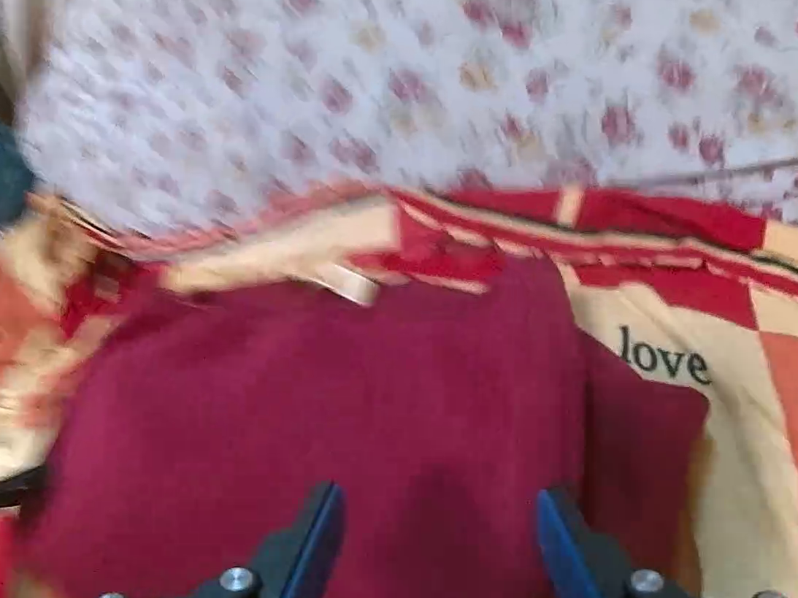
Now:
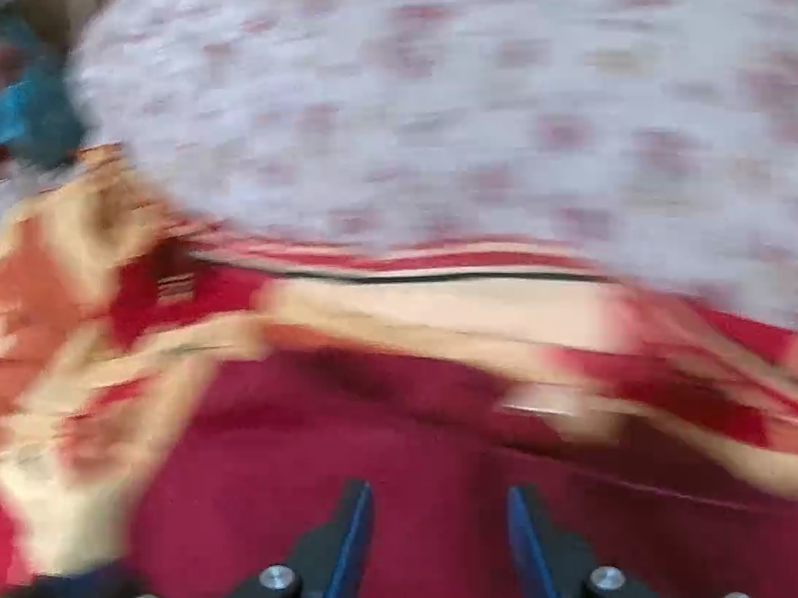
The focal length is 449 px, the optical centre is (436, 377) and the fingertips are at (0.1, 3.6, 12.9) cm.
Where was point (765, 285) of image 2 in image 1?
[519, 161]
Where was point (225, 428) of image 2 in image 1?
[128, 367]
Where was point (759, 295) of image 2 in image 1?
[515, 169]
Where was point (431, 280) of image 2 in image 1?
[271, 231]
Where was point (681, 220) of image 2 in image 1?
[436, 133]
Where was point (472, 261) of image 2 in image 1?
[298, 209]
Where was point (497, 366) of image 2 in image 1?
[315, 274]
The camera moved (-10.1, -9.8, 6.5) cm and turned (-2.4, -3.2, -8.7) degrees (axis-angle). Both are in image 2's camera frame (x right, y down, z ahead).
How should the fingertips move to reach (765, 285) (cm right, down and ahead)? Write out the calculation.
Match in image 1: (519, 161)
Lens distortion: too large to triangulate
Depth ~ 21.0 cm
Right of the camera ~ 19.6 cm
Down from the camera ~ -5.5 cm
Offset = (right, down, depth) - fingertips = (19.6, -5.5, 21.0) - (0.1, 3.6, 12.9) = (19.5, -9.1, 8.1) cm
Is that point where the fingertips would close? no
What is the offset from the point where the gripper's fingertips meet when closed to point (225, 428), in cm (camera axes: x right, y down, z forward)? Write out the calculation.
Match in image 1: (128, 367)
Lens distortion: too large to triangulate
Depth ~ 24.2 cm
Right of the camera ~ -12.4 cm
Down from the camera ~ 3.0 cm
Offset = (right, down, depth) - fingertips = (-12.4, 3.0, 24.2) - (0.1, 3.6, 12.9) = (-12.5, -0.6, 11.3) cm
Is that point where the fingertips would close? no
